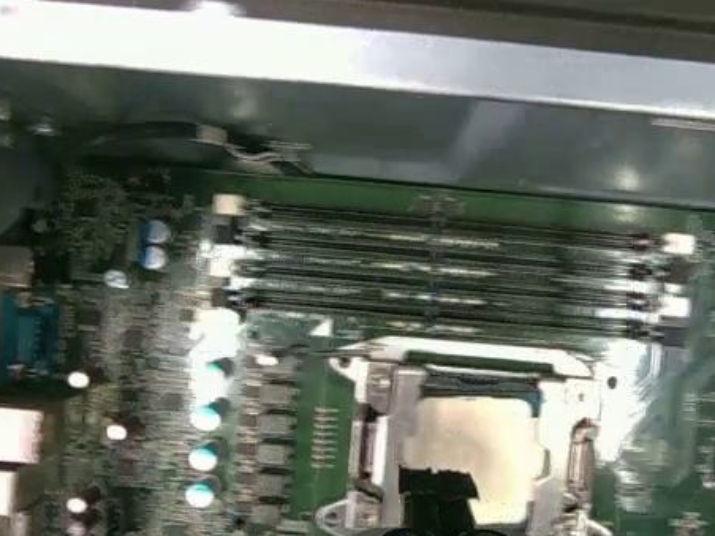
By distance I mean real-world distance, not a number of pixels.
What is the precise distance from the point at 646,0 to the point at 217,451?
0.200 meters

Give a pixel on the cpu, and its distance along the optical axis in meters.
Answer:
[473,437], 0.215 meters

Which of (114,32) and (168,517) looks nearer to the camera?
(114,32)

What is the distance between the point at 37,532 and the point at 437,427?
144mm

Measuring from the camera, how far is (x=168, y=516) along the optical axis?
0.230 meters

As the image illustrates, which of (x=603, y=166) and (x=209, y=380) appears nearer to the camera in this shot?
(x=603, y=166)

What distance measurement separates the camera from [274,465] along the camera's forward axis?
22.3 cm

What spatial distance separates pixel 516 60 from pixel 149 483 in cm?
21.0

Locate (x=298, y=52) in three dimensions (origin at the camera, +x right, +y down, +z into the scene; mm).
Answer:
(-7, -25, 72)

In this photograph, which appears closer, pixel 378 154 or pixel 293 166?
pixel 378 154

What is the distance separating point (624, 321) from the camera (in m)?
0.218

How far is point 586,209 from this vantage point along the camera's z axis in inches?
8.62

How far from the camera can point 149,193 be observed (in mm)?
229

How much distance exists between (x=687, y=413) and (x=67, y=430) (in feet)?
0.720

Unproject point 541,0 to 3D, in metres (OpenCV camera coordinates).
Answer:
(0.021, -0.031, 0.070)

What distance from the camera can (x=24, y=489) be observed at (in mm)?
209

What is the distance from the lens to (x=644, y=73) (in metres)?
0.070

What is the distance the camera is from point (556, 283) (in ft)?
0.721
